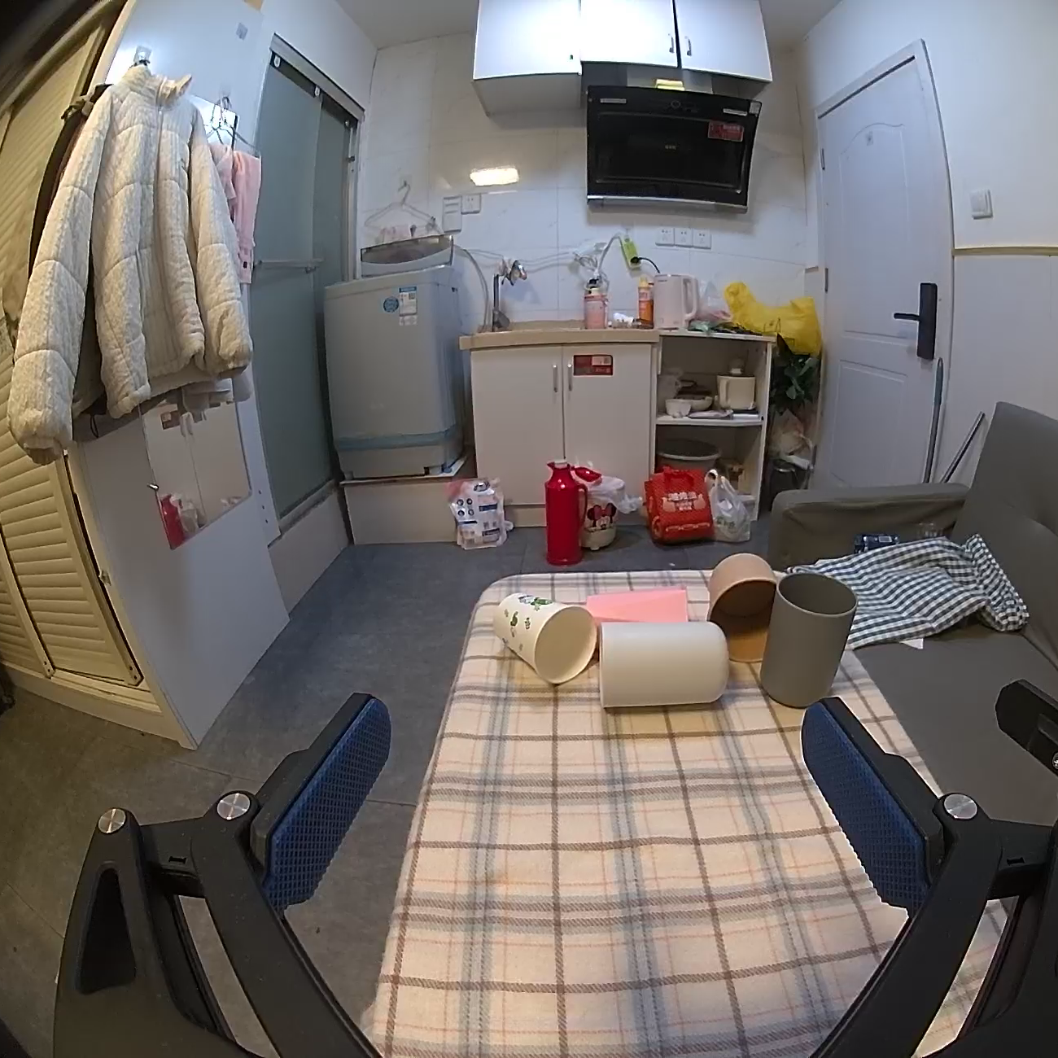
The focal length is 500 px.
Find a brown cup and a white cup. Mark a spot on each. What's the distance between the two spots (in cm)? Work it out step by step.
Brown cup: at (727, 585), depth ≈ 44.8 cm
White cup: at (646, 662), depth ≈ 38.1 cm
Offset across the image ≈ 9.9 cm
Depth offset = 44.8 − 38.1 = 6.7 cm
Straight-line distance = √(offset across the image² + depth offset²) = √(9.9² + 6.7²) = 12.0 cm
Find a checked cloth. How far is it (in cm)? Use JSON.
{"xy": [913, 589], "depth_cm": 86.4}
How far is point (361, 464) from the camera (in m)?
1.824
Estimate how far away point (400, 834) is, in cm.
78.1
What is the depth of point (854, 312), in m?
1.637
